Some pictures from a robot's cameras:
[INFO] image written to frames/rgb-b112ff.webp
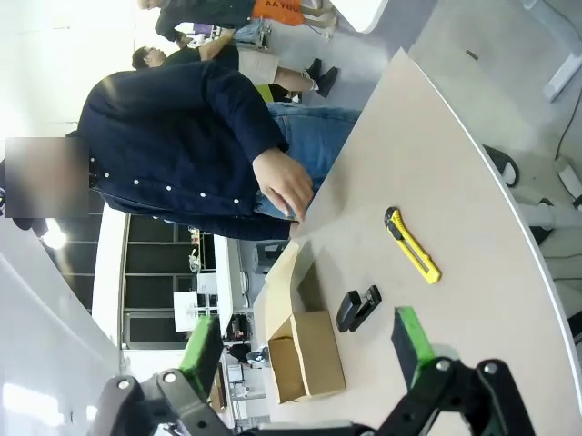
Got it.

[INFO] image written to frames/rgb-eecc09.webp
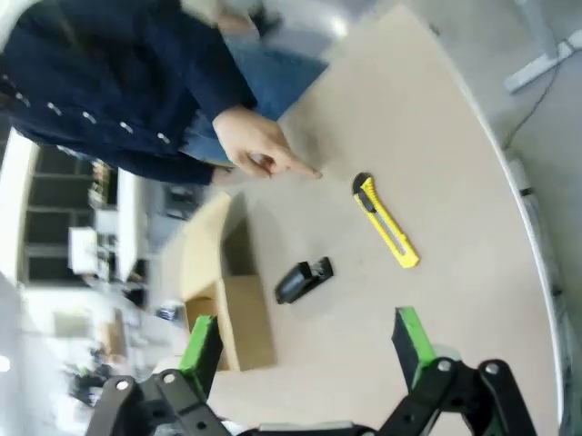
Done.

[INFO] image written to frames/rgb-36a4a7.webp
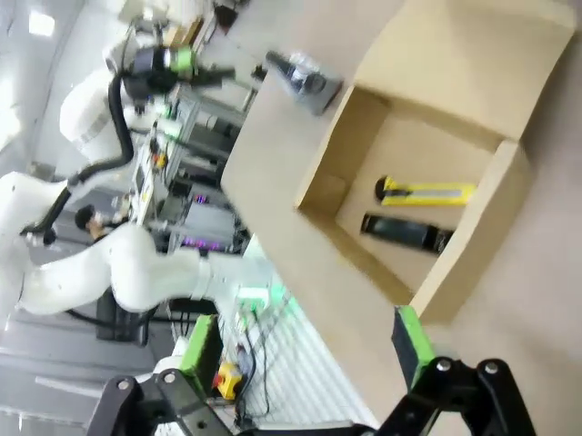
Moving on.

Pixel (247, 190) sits 0.74 m from the camera.
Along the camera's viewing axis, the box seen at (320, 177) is 0.43 m out.
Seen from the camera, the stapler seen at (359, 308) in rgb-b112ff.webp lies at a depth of 0.54 m.
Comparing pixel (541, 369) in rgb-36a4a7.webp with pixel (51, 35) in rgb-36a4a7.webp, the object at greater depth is pixel (51, 35) in rgb-36a4a7.webp.
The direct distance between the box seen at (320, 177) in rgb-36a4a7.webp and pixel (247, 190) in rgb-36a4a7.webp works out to 0.34 m.
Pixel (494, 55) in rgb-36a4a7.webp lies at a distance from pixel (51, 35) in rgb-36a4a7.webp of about 5.22 m.
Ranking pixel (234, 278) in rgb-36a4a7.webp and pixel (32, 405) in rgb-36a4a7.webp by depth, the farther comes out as pixel (32, 405) in rgb-36a4a7.webp.
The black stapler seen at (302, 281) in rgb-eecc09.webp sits 0.46 m from the camera.
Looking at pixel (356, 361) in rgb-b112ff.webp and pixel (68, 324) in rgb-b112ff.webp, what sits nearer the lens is pixel (356, 361) in rgb-b112ff.webp.
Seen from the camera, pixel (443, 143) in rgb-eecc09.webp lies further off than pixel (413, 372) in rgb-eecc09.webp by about 0.24 m.
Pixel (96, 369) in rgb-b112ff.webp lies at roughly 3.94 m from the camera.
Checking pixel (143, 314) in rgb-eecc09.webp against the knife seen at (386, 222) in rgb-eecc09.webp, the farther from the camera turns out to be pixel (143, 314) in rgb-eecc09.webp.
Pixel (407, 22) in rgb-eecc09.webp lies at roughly 0.37 m from the camera.
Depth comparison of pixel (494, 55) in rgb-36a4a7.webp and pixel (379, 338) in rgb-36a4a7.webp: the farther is pixel (379, 338) in rgb-36a4a7.webp.
